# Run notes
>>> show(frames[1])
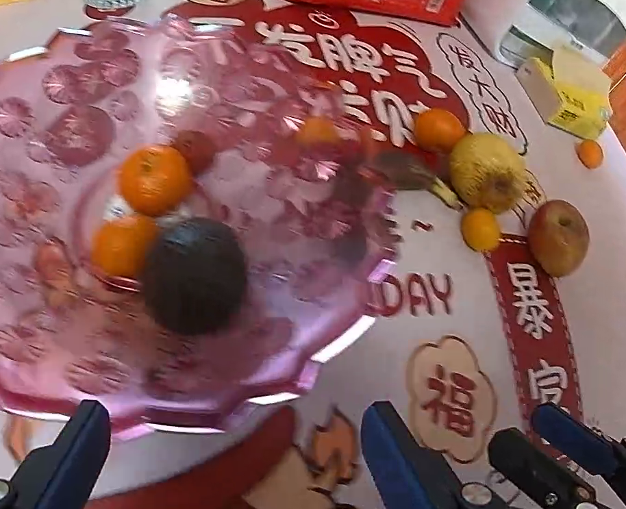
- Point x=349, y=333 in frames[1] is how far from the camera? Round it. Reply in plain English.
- 8 in from the camera.
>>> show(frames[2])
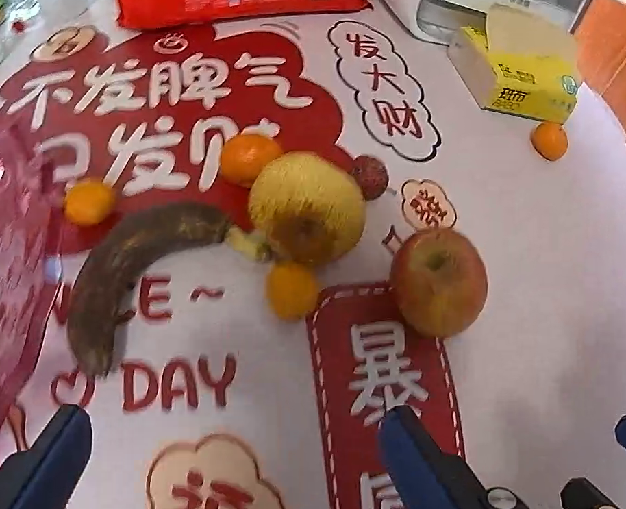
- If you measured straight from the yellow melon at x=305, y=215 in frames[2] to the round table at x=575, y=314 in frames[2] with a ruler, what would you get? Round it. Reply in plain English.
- Estimated: 10 in.
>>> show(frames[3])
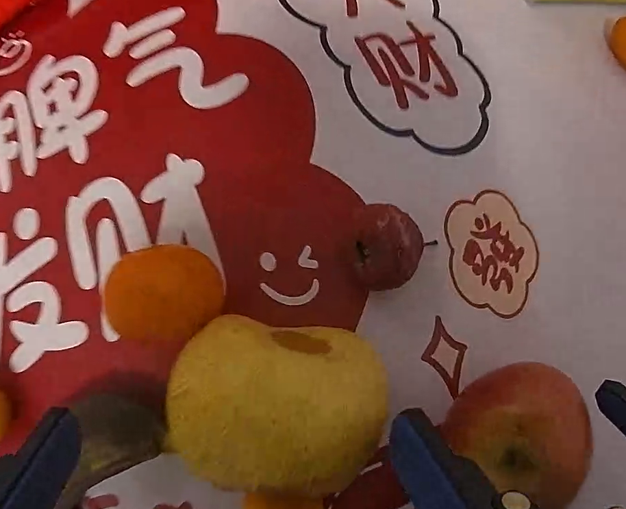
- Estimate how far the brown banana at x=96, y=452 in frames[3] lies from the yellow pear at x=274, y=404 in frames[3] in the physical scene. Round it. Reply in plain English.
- It's about 3 in.
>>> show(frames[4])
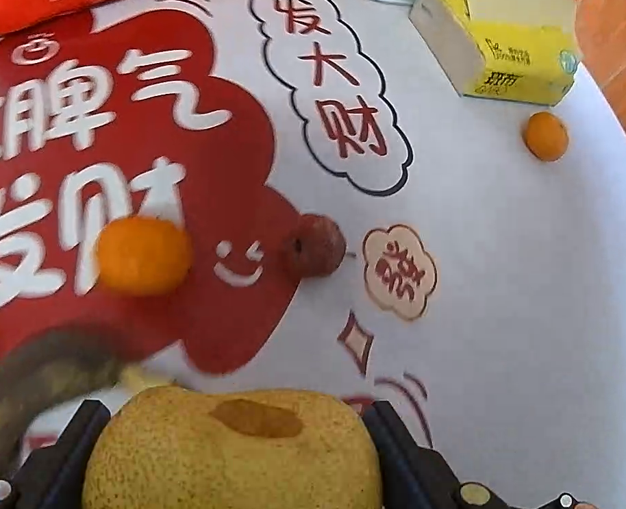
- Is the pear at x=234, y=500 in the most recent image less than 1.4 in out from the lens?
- nope
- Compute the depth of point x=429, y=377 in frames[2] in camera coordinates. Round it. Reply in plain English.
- I'd say 11 in.
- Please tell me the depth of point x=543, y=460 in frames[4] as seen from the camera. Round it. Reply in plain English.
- About 9 in.
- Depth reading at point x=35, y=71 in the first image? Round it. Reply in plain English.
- About 9 in.
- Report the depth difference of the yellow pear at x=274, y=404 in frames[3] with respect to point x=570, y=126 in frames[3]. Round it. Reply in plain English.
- My estimate is -4 in.
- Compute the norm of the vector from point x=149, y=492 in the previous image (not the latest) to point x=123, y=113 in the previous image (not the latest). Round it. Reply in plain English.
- roughly 7 in
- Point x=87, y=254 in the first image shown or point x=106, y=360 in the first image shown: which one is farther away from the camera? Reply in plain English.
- Point x=87, y=254 in the first image shown, I'd say.
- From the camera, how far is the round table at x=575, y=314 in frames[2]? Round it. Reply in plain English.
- About 13 in from the camera.
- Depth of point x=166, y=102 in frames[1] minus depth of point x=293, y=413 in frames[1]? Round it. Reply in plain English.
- Close to 2 in.
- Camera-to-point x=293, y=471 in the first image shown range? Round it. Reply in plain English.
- Approximately 9 in.
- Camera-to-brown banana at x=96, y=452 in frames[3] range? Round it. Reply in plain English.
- Approximately 5 in.
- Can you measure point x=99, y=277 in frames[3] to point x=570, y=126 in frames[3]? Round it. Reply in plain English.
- Just about 10 in.
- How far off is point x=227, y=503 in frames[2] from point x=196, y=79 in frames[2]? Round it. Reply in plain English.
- Approximately 14 in.
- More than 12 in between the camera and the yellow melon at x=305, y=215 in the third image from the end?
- nope
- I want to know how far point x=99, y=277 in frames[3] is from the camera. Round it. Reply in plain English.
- It's about 7 in away.
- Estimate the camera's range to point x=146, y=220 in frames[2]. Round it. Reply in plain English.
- Looks like 10 in.
